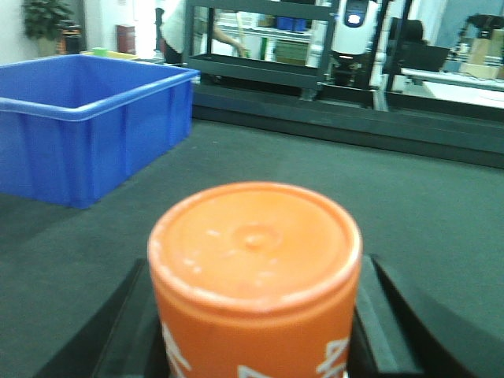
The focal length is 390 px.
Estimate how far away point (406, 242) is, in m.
0.65
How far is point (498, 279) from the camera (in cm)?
57.6
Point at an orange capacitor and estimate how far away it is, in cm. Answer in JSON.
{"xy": [256, 276], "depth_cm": 7.1}
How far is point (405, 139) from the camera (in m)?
1.05
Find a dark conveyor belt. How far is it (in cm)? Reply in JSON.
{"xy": [409, 205], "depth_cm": 77.6}
